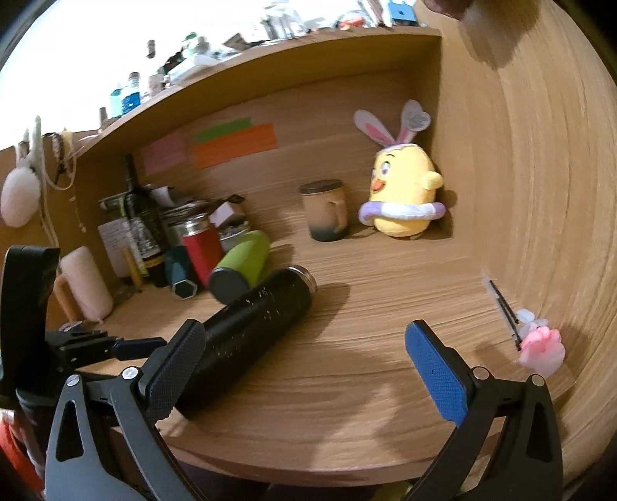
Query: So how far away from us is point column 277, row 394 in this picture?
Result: Depth: 18.7 centimetres.
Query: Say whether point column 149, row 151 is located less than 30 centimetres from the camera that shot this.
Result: no
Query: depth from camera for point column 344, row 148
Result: I'd say 48.3 centimetres.
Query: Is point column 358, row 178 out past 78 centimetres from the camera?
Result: no
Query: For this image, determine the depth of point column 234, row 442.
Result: I'd estimate 14.2 centimetres.
